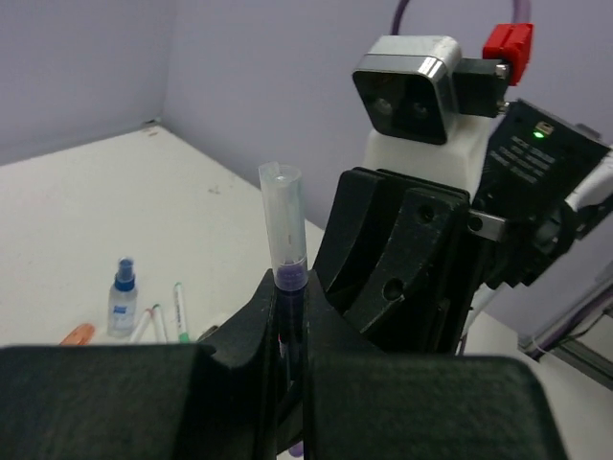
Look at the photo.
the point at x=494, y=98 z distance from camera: 15 centimetres.
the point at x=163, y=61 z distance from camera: 88 centimetres.
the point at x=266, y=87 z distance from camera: 81 centimetres.
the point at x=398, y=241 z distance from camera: 15 centimetres.
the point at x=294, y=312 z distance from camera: 12 centimetres.
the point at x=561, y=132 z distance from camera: 19 centimetres.
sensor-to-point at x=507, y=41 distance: 15 centimetres.
